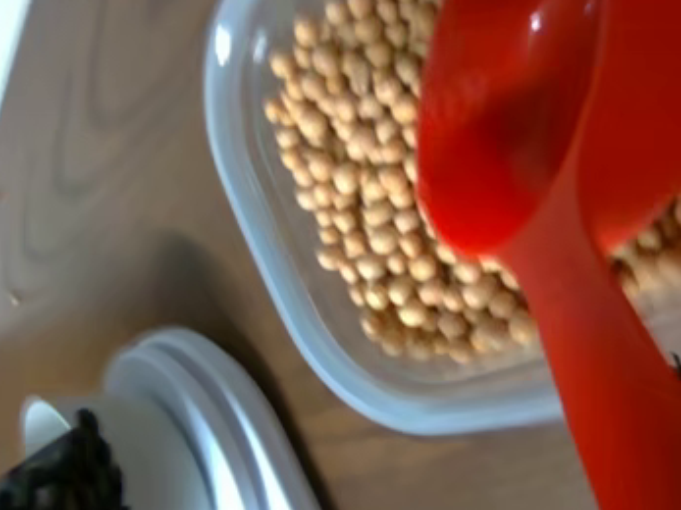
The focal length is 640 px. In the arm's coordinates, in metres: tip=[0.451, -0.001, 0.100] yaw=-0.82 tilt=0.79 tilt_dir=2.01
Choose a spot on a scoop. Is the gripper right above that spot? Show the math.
Scoop: at (577, 57)
Where the gripper would land: (520, 373)
Gap right in the picture ≈ 0.006 m
Gap up in the picture ≈ 0.060 m
Picture right, in the arm's axes = (cos(yaw), sin(yaw)) = (cos(-0.82), sin(-0.82)) = (0.682, -0.731)
Picture up, in the arm's axes = (-sin(yaw), cos(yaw)) = (0.731, 0.682)
Move = gap right × picture right + gap up × picture up = 0.006 × (0.682, -0.731) + 0.060 × (0.731, 0.682) = (0.048, 0.037) m
Target = tip + move = (0.451, -0.001) + (0.048, 0.037) = (0.499, 0.036) m
Distance to move = √(0.048² + 0.037²) = 0.061 m
Lined up (within 0.02 m)? 0.061 ≥ 0.02, so no
